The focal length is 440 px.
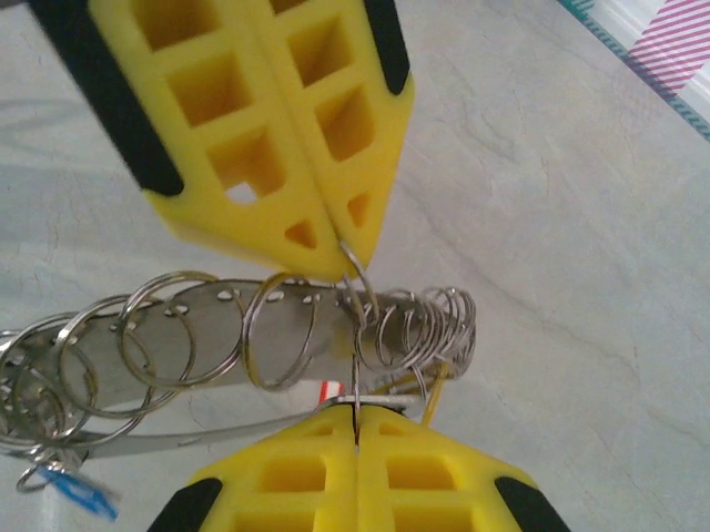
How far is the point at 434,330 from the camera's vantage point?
12.2 centimetres

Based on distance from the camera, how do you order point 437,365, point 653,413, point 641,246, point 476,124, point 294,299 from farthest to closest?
point 476,124 → point 641,246 → point 653,413 → point 437,365 → point 294,299

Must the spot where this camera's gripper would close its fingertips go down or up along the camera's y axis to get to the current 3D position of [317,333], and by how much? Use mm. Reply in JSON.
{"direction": "up", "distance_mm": 20}

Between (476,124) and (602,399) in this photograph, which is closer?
(602,399)

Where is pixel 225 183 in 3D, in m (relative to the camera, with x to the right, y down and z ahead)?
(-0.022, -0.015, 0.077)

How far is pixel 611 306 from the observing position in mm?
330

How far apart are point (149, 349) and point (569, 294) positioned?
0.319 m

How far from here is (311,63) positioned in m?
0.076

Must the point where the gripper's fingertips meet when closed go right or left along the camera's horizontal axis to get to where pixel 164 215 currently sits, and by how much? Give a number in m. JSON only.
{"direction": "left", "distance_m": 0.029}

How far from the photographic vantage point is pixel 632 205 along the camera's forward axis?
393 mm

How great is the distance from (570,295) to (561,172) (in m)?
0.135

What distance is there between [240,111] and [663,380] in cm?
35.0

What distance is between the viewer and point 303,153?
7.1 cm

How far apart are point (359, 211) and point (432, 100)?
396 millimetres

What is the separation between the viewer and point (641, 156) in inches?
17.04

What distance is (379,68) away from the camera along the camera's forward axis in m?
0.074

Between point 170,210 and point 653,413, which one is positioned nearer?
point 170,210

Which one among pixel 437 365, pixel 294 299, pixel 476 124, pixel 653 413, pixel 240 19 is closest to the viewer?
pixel 240 19

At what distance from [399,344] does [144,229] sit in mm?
259

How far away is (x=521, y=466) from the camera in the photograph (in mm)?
259

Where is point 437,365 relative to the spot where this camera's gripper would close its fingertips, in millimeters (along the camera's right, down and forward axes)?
(25, -6, 37)

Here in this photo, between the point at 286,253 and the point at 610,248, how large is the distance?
1.203ft

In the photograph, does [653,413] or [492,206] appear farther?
[492,206]

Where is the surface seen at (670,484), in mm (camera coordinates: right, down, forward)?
(196, 133, 265)

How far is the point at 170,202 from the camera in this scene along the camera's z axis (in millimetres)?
64

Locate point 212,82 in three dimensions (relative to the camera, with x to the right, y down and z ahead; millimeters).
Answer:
(-21, -28, 65)

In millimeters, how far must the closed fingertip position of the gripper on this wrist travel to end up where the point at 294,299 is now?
32
